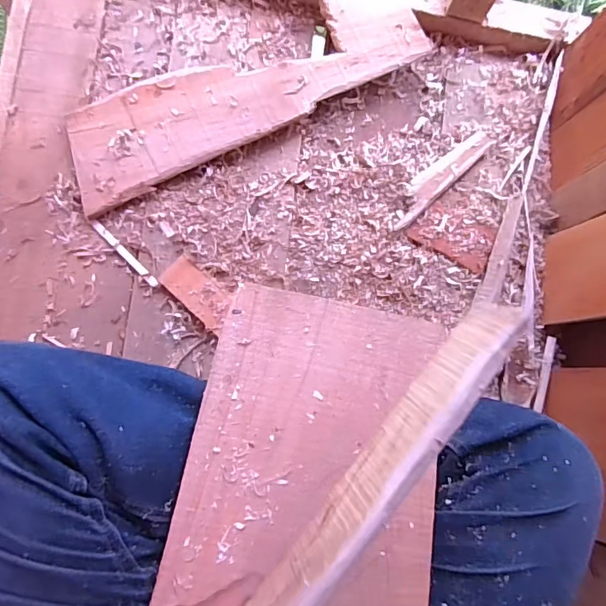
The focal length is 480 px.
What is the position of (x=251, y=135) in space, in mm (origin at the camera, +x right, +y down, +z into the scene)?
(-62, -203, 583)

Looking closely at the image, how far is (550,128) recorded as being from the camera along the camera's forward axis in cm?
65.1

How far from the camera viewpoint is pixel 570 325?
1.892 ft

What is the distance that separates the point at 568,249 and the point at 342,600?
453mm

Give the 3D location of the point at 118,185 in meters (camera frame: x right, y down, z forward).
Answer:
(-0.217, -0.138, 0.566)

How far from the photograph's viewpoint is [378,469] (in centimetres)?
21.9

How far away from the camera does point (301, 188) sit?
60.6 centimetres

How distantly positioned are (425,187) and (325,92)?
170 millimetres

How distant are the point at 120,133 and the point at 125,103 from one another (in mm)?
39

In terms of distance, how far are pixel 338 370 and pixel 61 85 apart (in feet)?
1.62

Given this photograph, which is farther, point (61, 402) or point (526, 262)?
point (526, 262)

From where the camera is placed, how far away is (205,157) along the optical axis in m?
0.58

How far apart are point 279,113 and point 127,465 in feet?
1.43

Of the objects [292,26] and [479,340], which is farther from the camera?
[292,26]

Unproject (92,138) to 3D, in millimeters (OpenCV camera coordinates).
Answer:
(-248, -194, 569)

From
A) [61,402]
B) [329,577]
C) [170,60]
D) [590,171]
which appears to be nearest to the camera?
[329,577]

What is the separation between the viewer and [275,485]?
0.37 meters

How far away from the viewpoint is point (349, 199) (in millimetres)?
613

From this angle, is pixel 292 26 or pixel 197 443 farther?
pixel 292 26

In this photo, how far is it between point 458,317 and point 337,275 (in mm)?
161

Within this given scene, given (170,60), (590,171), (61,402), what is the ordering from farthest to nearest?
(170,60) > (590,171) > (61,402)

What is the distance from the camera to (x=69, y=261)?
56.7 centimetres

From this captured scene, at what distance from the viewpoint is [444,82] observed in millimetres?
650
